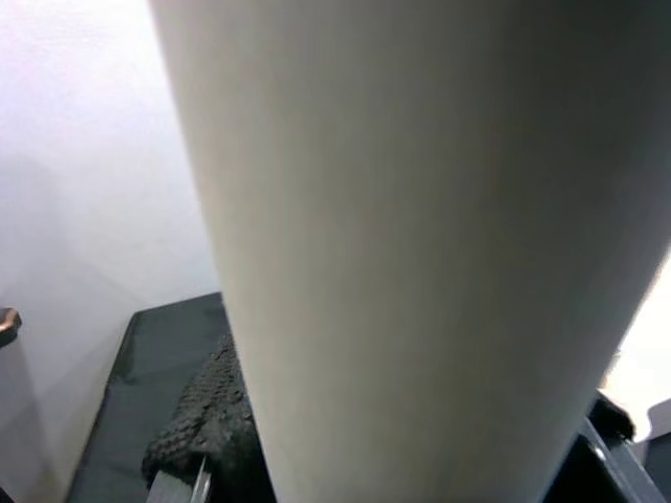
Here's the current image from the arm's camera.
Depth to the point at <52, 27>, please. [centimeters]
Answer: around 53.0 centimeters
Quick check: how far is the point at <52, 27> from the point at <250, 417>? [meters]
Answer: around 0.651 meters
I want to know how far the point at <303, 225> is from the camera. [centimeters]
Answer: around 4.8 centimeters
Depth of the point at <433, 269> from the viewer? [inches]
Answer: around 1.8 inches
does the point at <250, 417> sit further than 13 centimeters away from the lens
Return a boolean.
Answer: false
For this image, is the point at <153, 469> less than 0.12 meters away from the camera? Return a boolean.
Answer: true
